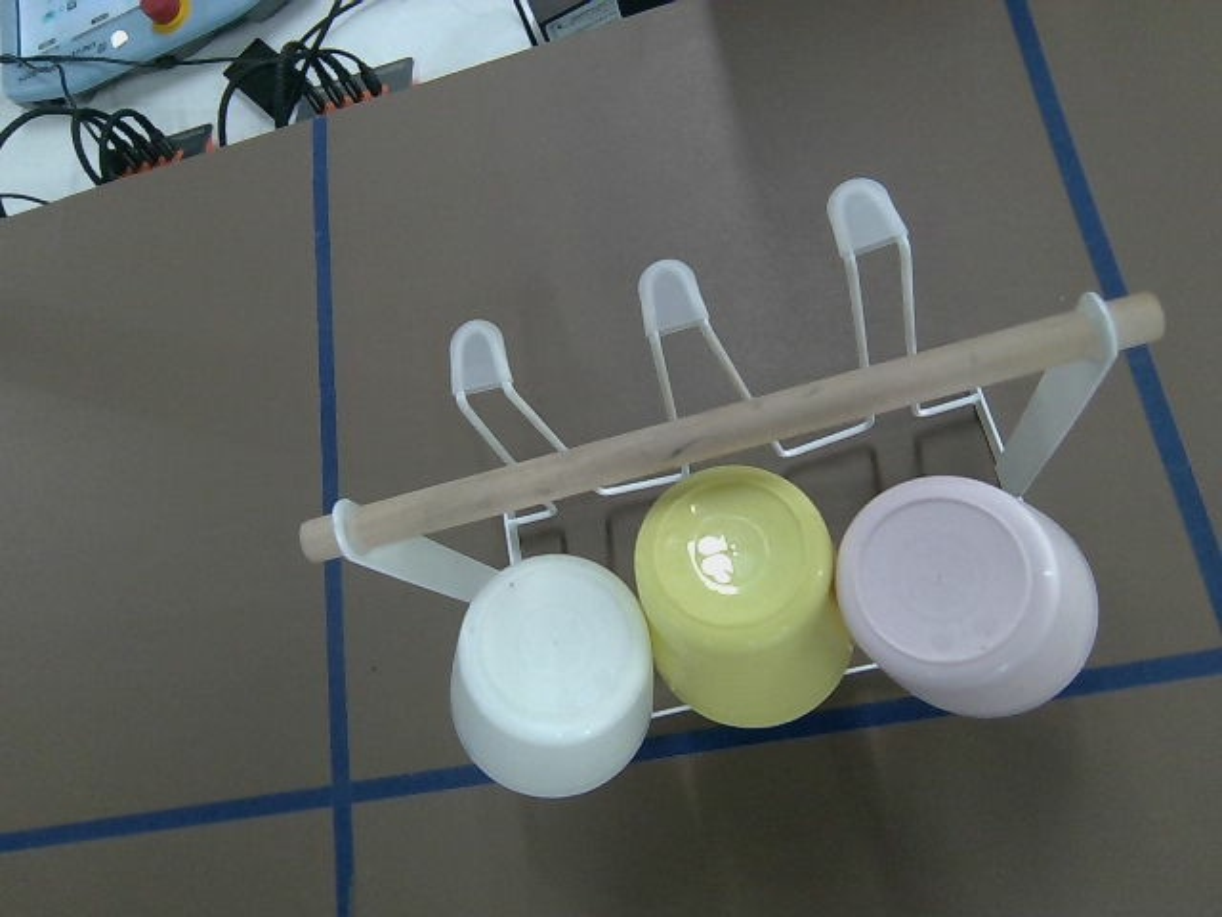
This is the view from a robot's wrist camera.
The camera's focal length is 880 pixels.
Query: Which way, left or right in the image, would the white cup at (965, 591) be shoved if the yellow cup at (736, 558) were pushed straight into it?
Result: right
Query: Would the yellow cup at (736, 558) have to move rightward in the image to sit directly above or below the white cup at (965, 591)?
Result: yes
